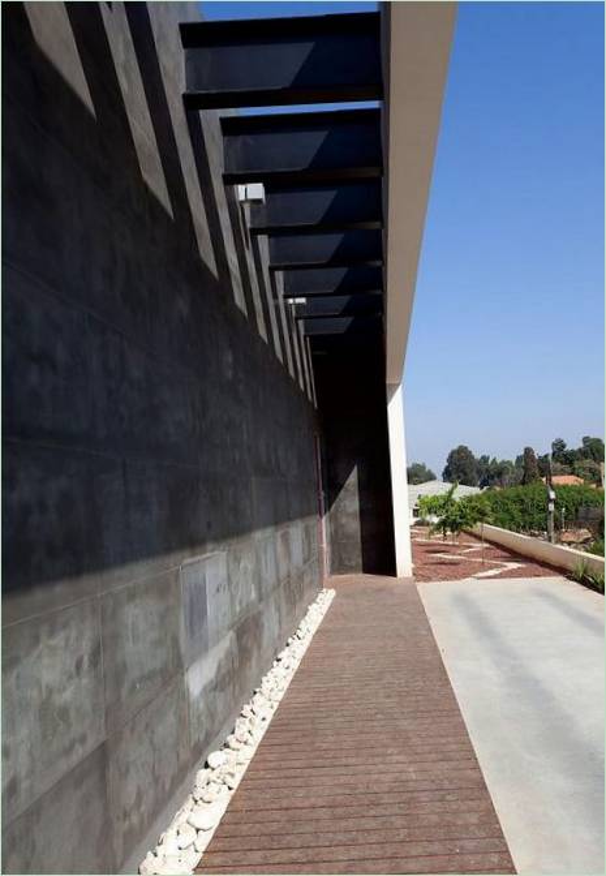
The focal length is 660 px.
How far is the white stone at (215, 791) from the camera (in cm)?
386.0
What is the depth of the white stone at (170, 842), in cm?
326.3
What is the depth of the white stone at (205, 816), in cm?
356.4
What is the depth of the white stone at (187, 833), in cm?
335.0
